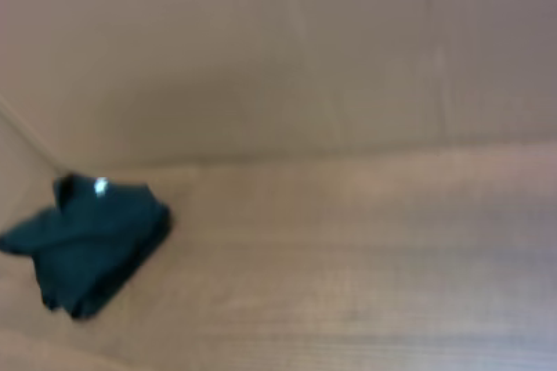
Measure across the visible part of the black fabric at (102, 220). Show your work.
Physical size ≈ 23.2 cm
Edge pixels: (39, 282), (140, 185)
Apparent size = √((140 − 39)² + (282 − 185)²) = 140 px
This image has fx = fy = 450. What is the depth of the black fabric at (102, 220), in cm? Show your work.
Depth = focal length × physical size ÷ apparent size = 450 × 23.2 ÷ 140 = 74.6 cm
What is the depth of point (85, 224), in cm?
69.4
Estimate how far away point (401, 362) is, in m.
0.47
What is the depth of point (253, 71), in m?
0.60
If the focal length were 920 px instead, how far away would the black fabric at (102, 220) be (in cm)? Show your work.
Depth = focal length × physical size ÷ apparent size = 920 × 23.2 ÷ 140 = 152.5 cm
